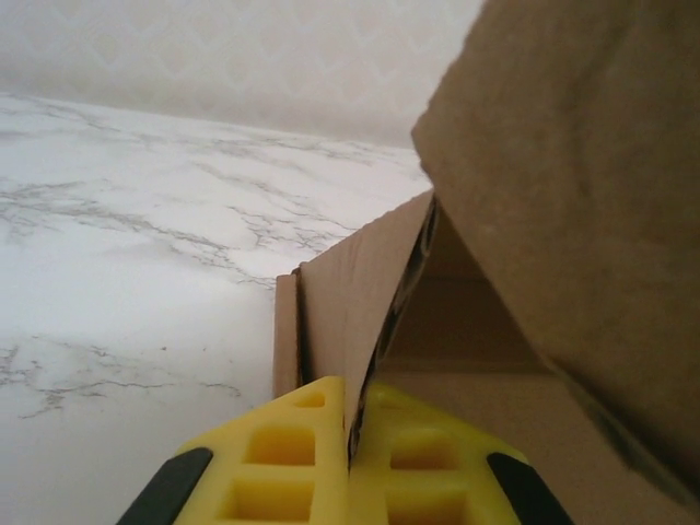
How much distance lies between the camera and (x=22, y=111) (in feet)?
1.196

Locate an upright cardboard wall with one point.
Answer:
(350, 296)

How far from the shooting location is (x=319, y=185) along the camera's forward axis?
13.81 inches

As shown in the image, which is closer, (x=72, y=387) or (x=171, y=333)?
(x=72, y=387)

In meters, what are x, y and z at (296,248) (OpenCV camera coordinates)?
(-0.033, -0.008, 0.274)

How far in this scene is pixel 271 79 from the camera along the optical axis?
472 mm

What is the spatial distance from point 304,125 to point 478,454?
43.4cm

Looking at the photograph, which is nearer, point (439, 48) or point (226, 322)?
point (226, 322)

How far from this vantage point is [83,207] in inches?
10.53

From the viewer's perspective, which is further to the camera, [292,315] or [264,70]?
[264,70]

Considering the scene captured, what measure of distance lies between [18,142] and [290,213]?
0.696 ft

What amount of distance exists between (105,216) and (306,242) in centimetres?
12.6

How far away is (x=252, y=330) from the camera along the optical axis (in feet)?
0.694

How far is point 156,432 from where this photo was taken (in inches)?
6.36

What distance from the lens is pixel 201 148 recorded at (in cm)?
36.5

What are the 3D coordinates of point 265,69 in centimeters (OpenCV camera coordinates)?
(-9.1, -20.8, 46.4)

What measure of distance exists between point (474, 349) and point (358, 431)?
12.6 cm

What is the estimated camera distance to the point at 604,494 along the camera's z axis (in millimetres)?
150
